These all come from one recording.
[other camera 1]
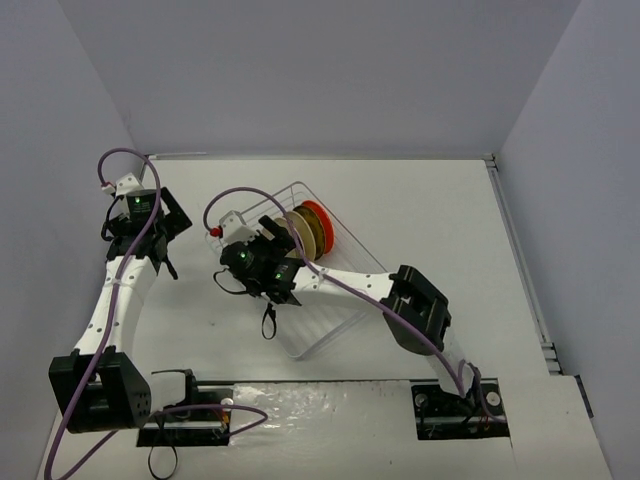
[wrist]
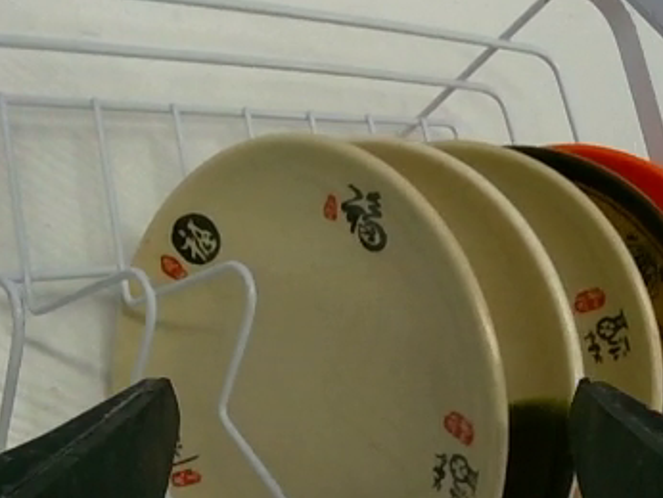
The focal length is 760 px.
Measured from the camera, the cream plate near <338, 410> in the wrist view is 197mm away.
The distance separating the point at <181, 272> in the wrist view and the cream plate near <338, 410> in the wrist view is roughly 71mm.
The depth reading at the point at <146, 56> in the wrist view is 312mm.
